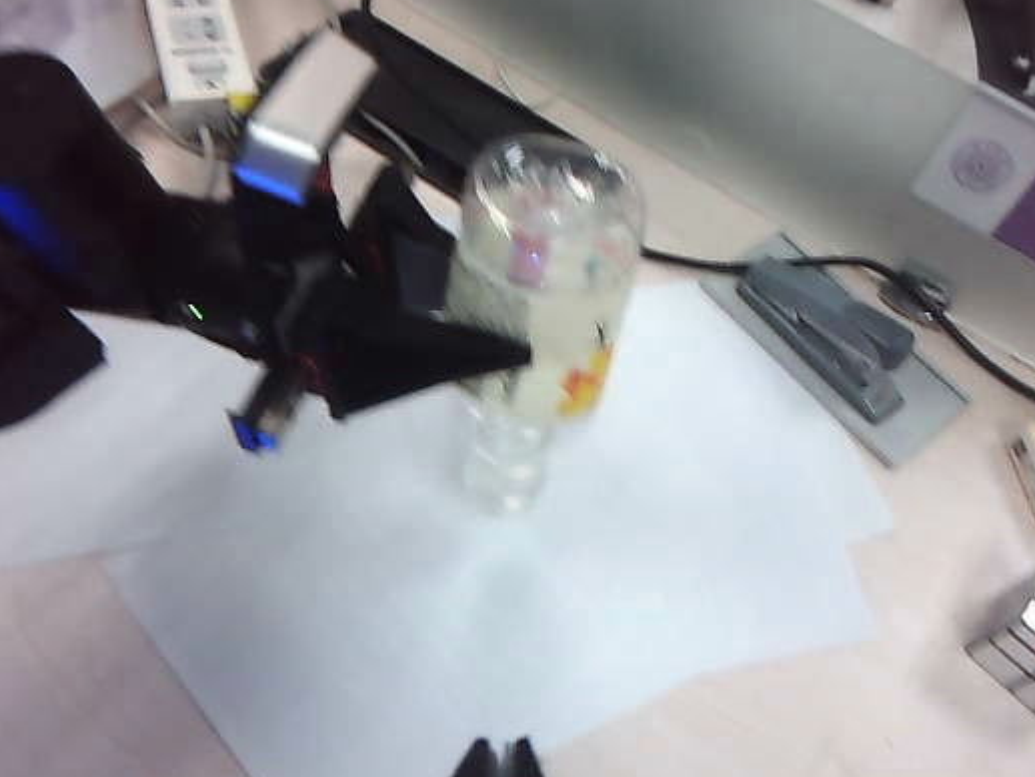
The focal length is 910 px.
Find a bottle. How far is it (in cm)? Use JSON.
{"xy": [531, 303], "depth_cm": 34.0}
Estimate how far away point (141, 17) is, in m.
0.631
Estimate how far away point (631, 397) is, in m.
0.583
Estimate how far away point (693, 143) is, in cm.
69.2
